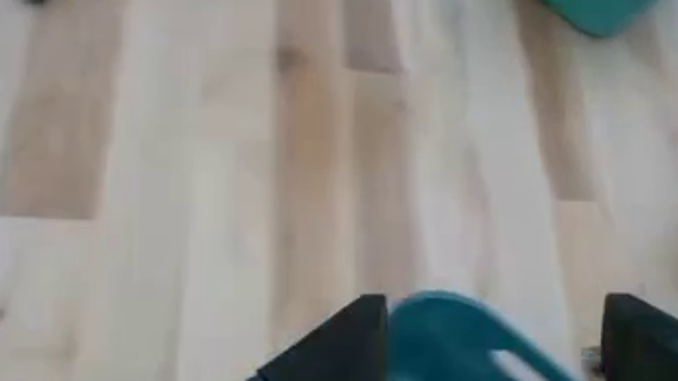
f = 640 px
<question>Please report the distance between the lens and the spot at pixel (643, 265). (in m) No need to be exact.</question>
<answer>About 0.39 m</answer>
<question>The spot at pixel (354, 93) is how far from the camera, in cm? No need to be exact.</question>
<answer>About 41 cm</answer>
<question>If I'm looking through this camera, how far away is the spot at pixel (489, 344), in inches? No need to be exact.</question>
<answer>About 11 in</answer>
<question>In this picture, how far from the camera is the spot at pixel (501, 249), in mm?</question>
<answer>About 377 mm</answer>
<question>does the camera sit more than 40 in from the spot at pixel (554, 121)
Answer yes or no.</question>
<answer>No</answer>
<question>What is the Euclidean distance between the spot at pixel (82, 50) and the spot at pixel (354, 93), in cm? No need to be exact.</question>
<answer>About 16 cm</answer>
